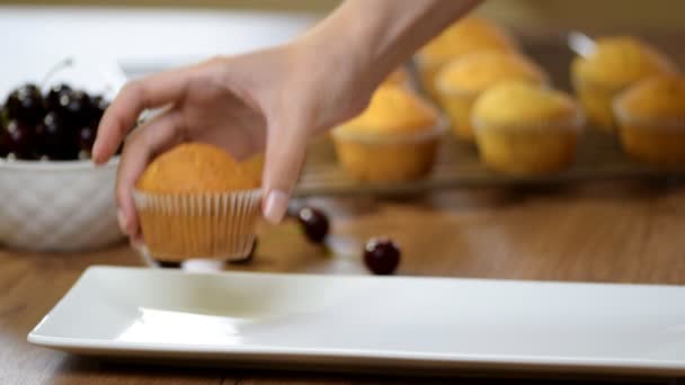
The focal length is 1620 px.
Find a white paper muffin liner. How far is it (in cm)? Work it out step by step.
Pixel: (198, 224)
Opposite edges: (141, 225), (256, 223)
Apparent span = √((256 − 141)² + (225 − 223)²) = 115 px
Physical span ≈ 6.2 cm
Distance from the camera = focal length × physical span / apparent span = 1620 × 6.2 / 115 = 87.3 cm
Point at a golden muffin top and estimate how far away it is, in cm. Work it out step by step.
Pixel: (195, 171)
Opposite edges: (143, 172), (248, 172)
Apparent span = 248 − 143 = 105 px
Physical span ≈ 5.6 cm
Distance from the camera = focal length × physical span / apparent span = 1620 × 5.6 / 105 = 86.4 cm
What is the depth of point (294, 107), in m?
0.886
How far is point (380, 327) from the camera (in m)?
0.840
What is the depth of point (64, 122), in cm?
96.8
